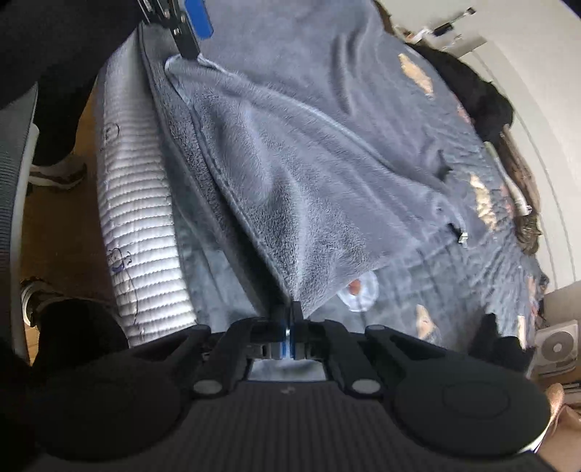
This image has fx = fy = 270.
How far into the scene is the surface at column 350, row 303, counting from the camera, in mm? From the viewpoint of this photo, the surface at column 350, row 303 is 277 millimeters away.
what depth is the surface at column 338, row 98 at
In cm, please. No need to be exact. In camera coordinates, the surface at column 338, row 98 has a depth of 38 centimeters.
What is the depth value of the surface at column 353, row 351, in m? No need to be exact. From where the picture was taken, the surface at column 353, row 351 is about 0.07 meters away.
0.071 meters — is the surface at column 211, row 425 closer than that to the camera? yes
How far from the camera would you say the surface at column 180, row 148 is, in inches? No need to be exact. The surface at column 180, row 148 lies at roughly 7 inches from the camera.
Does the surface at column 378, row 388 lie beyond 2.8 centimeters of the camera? yes
